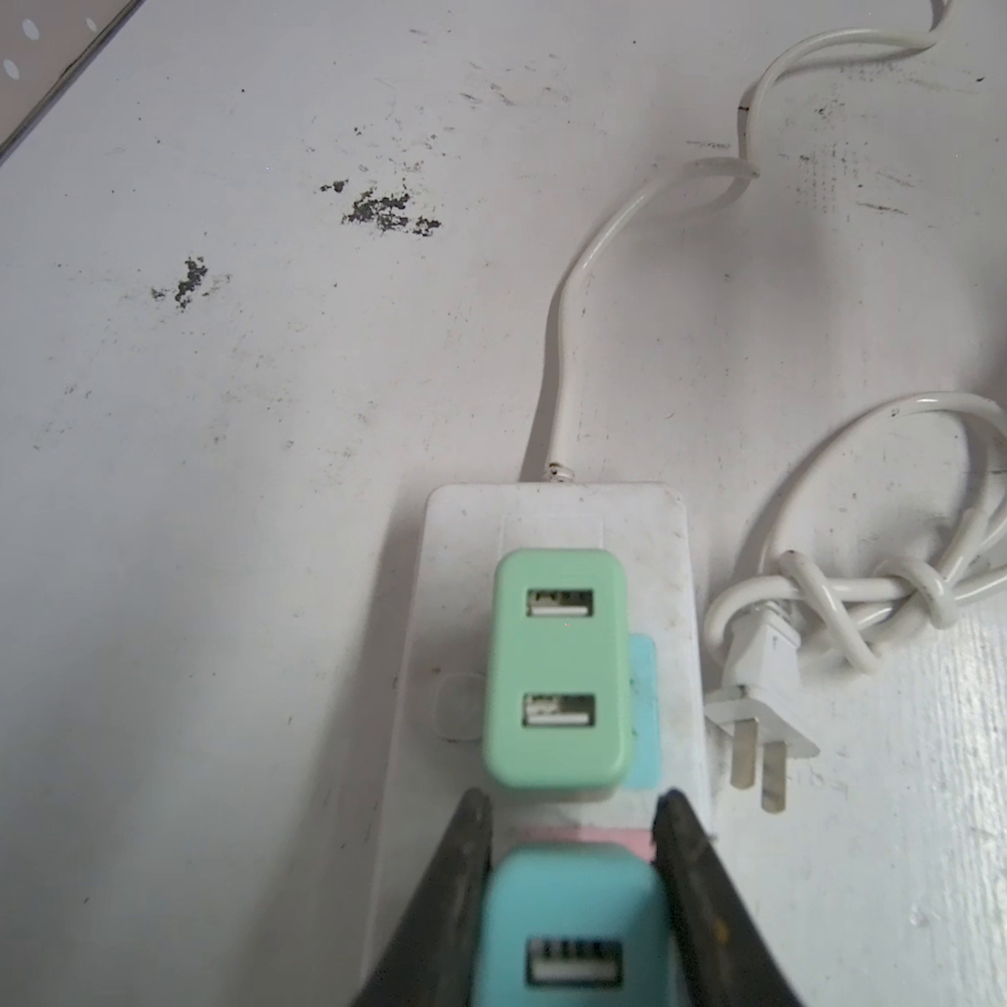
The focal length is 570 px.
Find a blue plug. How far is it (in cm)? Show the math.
Position in the image: (573, 925)
Endpoints: (480, 924), (670, 924)
Size in pixels = 670 − 480 = 190 px
Physical size ≈ 2.5 cm
Distance from the camera = focal length × physical size ÷ size in pixels = 570 × 2.5 ÷ 190 = 7.5 cm
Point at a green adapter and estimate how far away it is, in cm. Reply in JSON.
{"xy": [556, 673], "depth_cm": 9.9}
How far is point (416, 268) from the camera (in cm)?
25.2
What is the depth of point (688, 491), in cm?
19.9
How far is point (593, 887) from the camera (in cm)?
7.5
